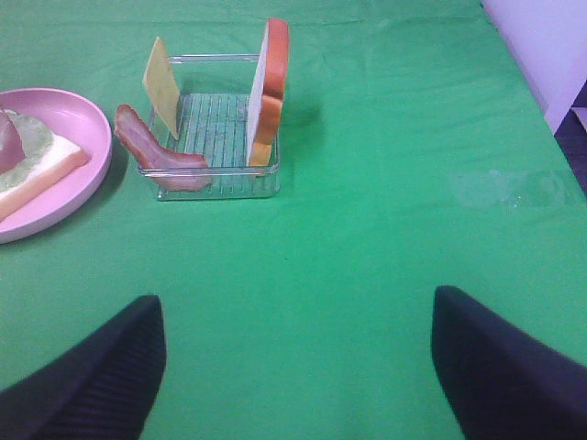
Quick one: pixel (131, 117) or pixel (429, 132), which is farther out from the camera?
pixel (429, 132)
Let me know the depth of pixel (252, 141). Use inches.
17.8 inches
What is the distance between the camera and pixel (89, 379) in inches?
3.1 inches
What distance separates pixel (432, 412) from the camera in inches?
13.2 inches
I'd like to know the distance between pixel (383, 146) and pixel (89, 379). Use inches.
18.4 inches
